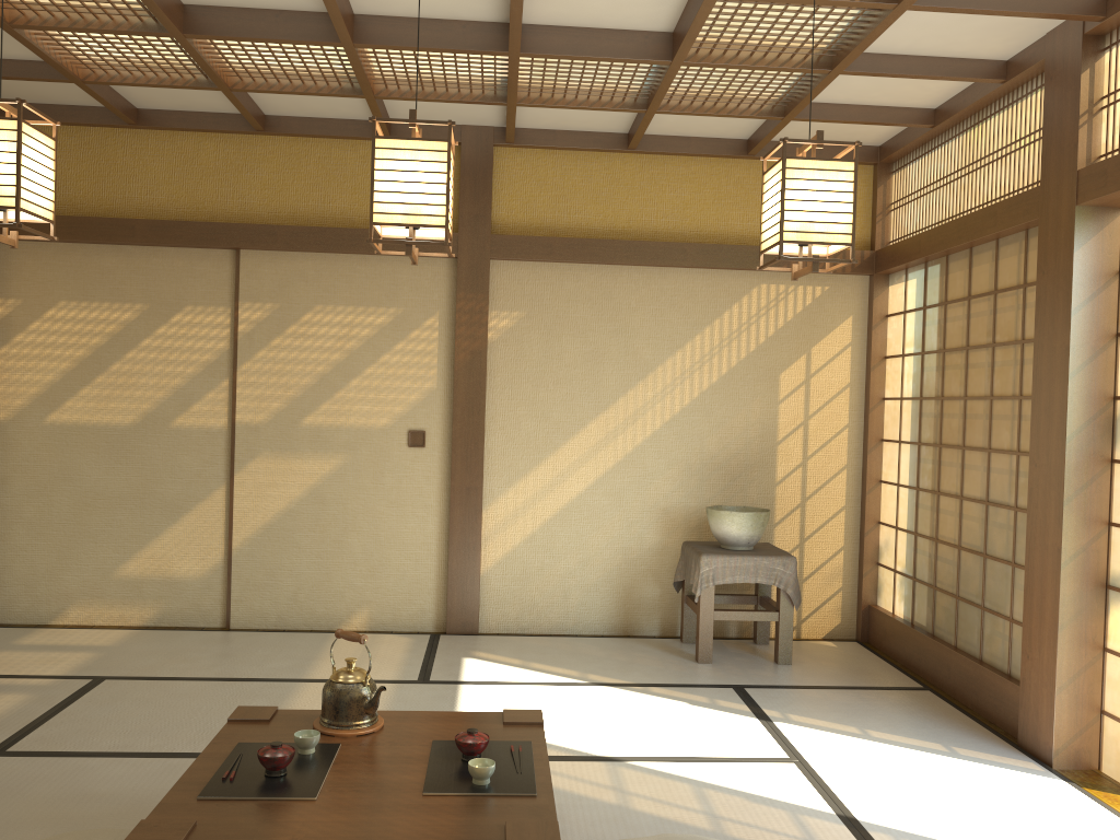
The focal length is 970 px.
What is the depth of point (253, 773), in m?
2.67
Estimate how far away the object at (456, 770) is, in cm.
274.5
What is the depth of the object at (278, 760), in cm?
263.4
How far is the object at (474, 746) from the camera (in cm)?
279.1
